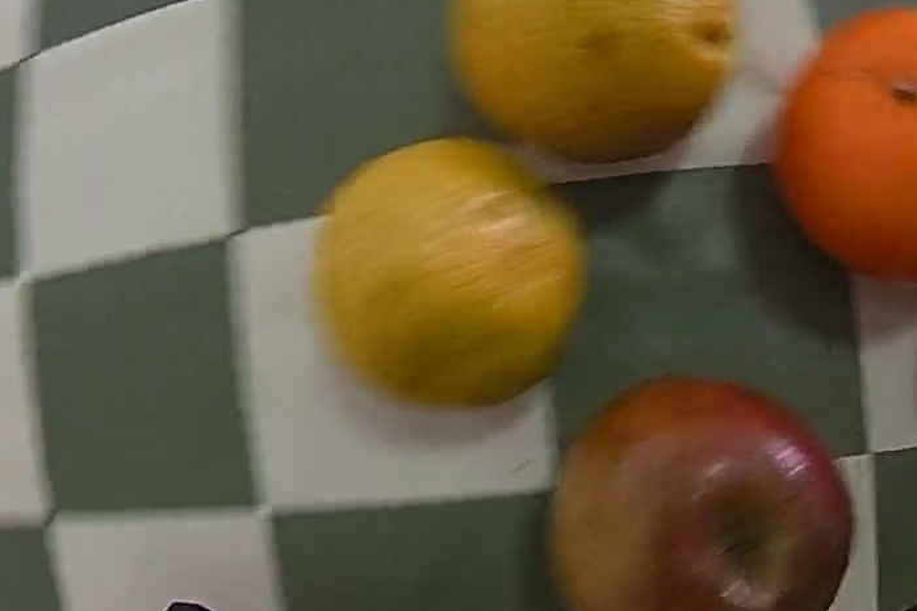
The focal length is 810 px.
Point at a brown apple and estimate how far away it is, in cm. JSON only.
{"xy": [702, 511], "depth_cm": 14.9}
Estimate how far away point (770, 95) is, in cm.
19.0
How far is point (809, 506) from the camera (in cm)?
15.2
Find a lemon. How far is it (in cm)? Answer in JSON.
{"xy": [593, 12], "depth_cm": 14.6}
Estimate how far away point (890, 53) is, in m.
0.147
